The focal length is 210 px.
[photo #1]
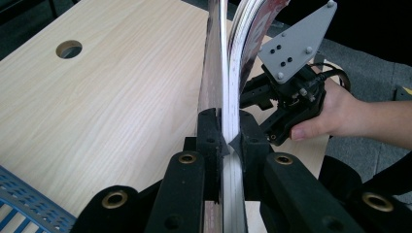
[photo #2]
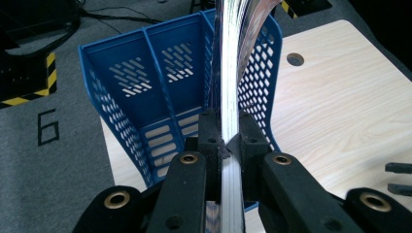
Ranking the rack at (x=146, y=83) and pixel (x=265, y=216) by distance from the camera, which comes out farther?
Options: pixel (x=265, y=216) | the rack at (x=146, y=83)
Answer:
the rack at (x=146, y=83)
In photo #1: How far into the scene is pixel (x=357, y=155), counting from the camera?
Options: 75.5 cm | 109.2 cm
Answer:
109.2 cm
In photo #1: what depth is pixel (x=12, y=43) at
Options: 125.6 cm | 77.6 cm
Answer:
125.6 cm
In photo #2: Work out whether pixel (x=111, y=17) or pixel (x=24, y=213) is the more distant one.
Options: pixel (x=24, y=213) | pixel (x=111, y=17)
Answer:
pixel (x=111, y=17)
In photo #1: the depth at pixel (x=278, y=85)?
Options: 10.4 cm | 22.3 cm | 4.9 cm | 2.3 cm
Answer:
22.3 cm
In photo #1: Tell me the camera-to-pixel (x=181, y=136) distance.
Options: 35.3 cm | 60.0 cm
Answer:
35.3 cm
